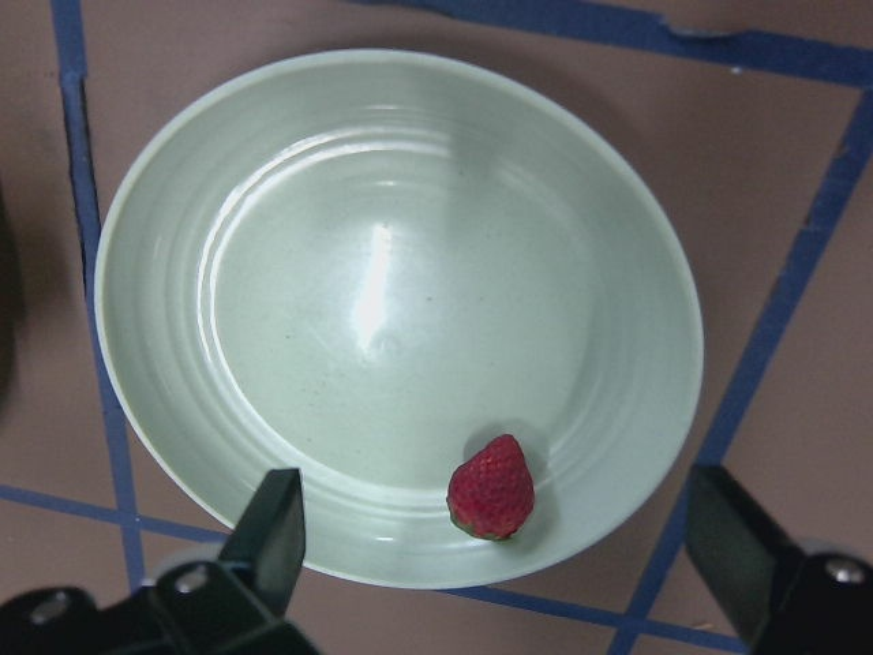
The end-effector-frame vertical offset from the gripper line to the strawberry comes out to 35 mm down.
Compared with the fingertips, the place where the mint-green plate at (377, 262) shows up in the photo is higher.
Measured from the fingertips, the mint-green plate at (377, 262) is 85 mm away.
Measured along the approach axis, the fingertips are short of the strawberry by 59 mm.
